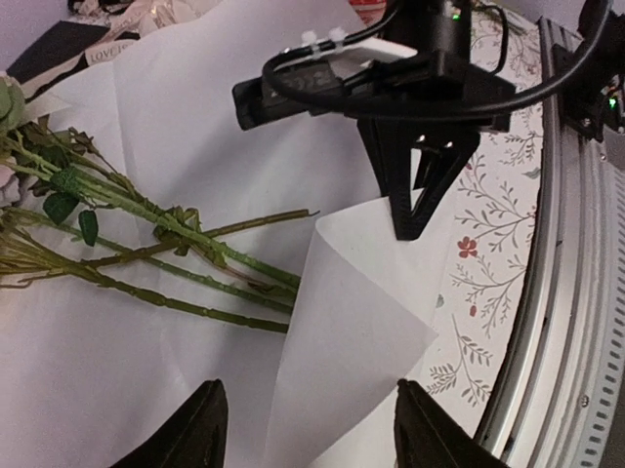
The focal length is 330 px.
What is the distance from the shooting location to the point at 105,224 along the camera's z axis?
0.746 feet

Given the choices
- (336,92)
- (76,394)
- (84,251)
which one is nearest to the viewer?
(336,92)

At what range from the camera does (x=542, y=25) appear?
41.0 centimetres

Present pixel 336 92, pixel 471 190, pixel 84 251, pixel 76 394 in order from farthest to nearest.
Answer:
pixel 471 190 → pixel 84 251 → pixel 76 394 → pixel 336 92

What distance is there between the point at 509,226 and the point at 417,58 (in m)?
0.17

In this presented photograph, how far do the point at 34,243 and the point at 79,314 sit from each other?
0.277 feet

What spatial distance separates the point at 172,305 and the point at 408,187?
16.9cm

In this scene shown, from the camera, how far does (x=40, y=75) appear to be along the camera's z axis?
30.0cm

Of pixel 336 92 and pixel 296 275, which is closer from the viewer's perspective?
pixel 336 92

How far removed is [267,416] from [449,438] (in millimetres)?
155

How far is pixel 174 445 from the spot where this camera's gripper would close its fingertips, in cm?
4.7

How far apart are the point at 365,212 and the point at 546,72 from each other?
39.5cm

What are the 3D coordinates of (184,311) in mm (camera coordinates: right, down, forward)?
(-84, 55, 208)

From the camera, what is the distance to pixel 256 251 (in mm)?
228

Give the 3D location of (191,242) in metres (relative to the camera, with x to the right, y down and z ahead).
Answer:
(-0.082, 0.009, 0.223)

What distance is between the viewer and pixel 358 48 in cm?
14.4

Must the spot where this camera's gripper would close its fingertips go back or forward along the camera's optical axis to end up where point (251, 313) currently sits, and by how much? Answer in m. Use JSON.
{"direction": "forward", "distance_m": 0.117}

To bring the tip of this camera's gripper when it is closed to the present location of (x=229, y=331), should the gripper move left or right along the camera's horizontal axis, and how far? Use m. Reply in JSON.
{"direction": "left", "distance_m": 0.053}

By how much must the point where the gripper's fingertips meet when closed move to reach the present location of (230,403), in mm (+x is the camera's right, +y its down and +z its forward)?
(-50, 58, 94)

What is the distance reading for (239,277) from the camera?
21.9cm

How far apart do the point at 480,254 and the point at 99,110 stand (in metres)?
0.38

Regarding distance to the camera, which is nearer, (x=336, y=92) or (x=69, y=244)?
(x=336, y=92)

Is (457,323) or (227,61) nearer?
(457,323)

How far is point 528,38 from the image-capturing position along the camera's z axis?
377 millimetres

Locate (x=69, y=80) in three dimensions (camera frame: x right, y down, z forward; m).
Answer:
(-0.285, -0.177, 0.297)

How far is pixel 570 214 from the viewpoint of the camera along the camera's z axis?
25.3 cm

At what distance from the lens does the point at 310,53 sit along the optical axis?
138mm
